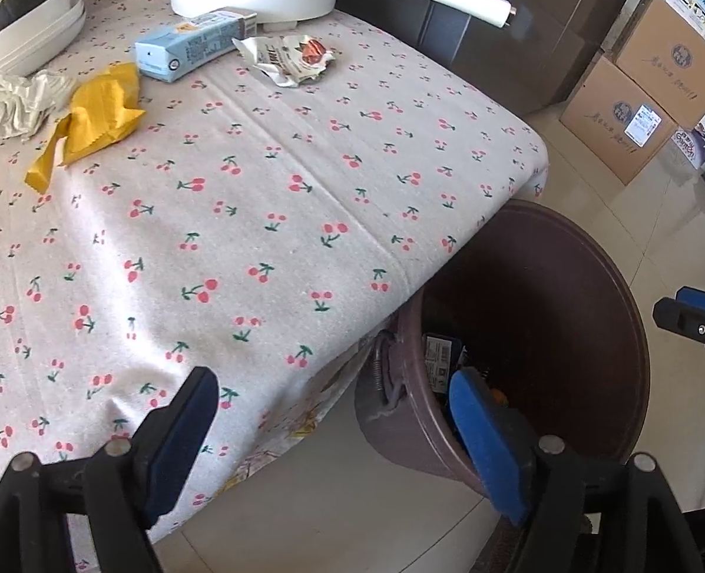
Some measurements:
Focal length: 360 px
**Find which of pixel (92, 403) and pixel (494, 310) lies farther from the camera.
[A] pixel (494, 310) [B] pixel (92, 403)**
A

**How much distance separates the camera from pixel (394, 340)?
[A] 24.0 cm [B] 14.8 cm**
A

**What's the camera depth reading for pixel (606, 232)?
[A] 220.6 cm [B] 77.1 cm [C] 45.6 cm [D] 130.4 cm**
B

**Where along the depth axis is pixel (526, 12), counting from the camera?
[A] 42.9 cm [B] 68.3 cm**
A

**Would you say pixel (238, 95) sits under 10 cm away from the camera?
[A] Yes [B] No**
B

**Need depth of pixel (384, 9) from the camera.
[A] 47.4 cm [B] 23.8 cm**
A

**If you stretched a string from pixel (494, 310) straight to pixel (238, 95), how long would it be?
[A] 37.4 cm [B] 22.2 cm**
A

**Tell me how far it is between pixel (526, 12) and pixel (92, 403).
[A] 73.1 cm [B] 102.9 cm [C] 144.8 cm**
A

